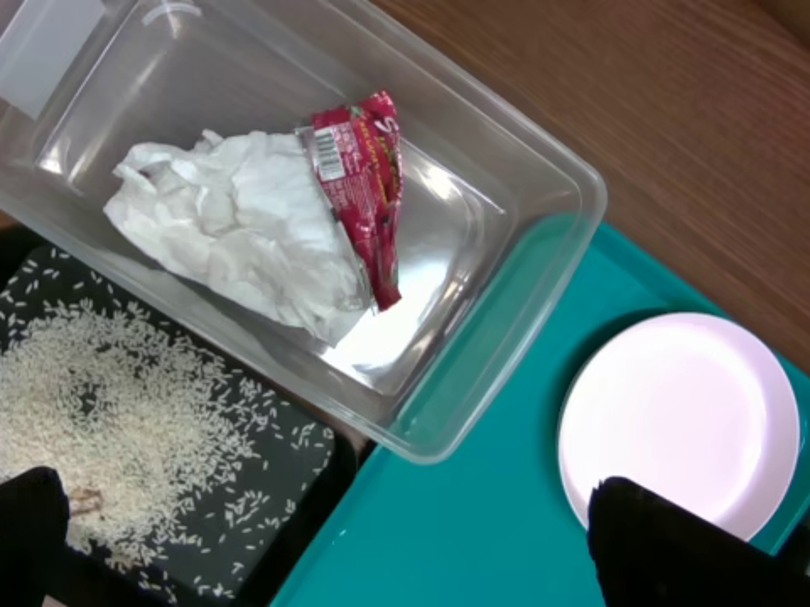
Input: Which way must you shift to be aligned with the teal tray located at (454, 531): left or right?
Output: right
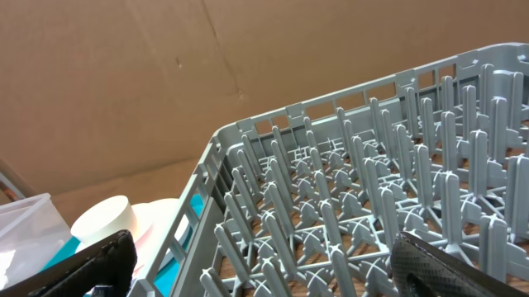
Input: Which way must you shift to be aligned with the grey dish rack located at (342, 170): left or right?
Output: right
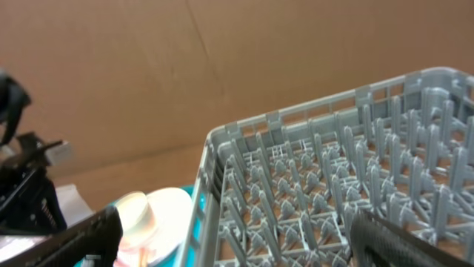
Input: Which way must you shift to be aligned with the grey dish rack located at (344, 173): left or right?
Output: right
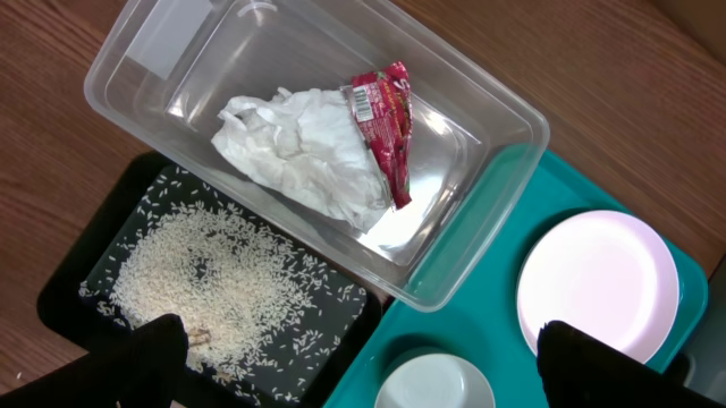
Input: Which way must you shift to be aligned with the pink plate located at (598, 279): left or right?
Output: right
